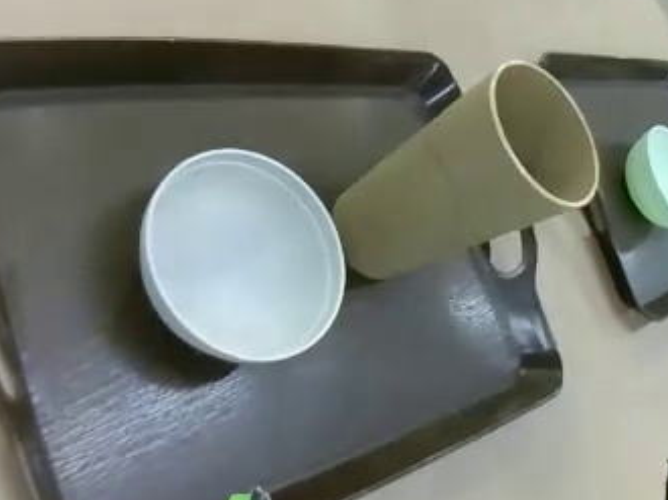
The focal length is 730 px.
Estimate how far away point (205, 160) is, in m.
0.403
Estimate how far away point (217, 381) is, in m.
0.401
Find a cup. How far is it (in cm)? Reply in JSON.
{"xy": [507, 158], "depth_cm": 38.2}
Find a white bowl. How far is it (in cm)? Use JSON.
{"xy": [241, 254], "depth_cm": 41.8}
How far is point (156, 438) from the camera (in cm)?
35.9
